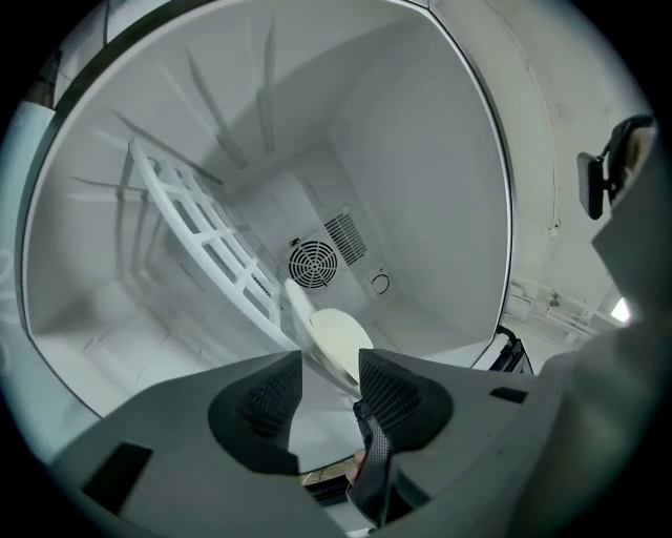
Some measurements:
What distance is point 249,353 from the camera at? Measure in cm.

26.4 centimetres

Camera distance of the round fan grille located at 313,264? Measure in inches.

9.6 inches

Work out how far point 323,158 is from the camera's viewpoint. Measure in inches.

8.3 inches

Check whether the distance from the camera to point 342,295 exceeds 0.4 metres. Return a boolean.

false

